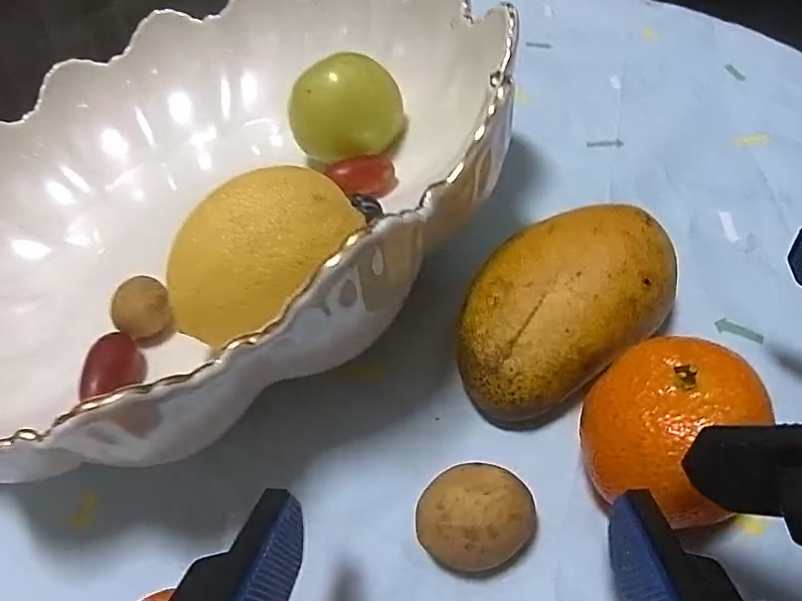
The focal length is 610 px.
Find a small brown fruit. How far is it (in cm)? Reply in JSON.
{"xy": [475, 517], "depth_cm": 13.0}
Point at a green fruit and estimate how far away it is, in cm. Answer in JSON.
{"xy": [348, 99], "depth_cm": 22.4}
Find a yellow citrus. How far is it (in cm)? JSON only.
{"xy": [253, 250], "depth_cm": 15.2}
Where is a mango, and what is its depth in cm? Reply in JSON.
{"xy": [566, 310], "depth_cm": 15.5}
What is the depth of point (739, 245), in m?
0.195
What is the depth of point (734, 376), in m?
0.128
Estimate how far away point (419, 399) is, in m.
0.176
